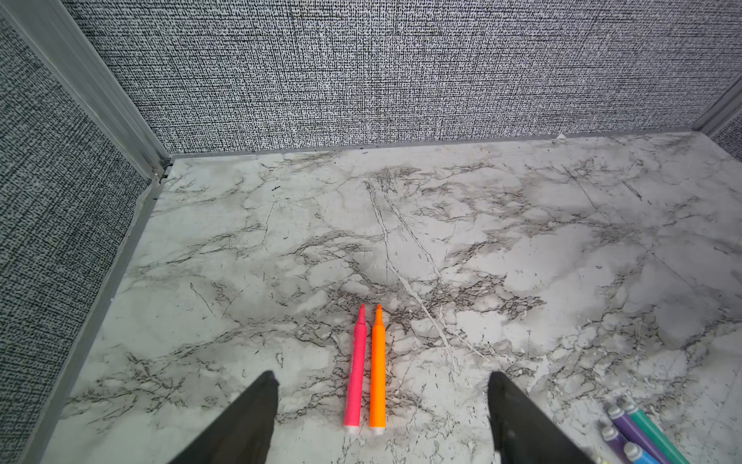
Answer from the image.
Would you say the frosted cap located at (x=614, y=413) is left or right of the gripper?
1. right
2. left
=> 1
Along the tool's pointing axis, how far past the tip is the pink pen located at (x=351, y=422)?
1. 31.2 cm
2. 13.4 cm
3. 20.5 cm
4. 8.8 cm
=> 4
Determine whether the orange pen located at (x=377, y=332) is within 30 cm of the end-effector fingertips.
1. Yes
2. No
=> 1
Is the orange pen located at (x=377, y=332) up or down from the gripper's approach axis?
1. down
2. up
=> 1
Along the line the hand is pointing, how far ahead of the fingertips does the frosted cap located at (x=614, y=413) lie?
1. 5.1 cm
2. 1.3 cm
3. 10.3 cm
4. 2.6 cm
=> 3
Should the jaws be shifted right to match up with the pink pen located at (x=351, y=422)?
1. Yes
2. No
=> 2
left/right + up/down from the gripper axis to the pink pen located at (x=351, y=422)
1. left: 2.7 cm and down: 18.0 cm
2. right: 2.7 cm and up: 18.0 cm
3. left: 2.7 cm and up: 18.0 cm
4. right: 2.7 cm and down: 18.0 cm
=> 1
